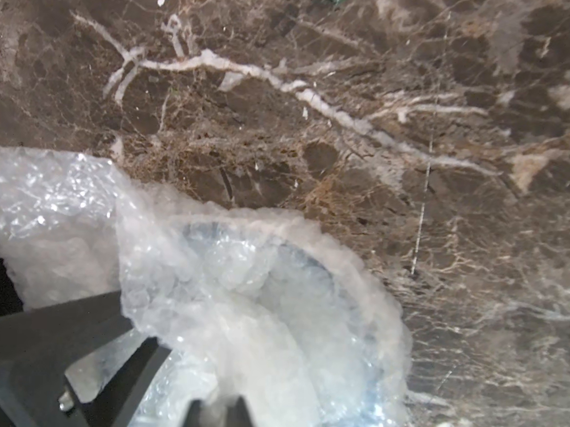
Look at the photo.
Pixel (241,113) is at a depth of 0.171 m.
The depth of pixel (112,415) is 0.107 m.
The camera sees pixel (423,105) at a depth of 0.166 m.
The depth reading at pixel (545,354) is 0.172 m.
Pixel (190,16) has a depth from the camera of 0.169 m.
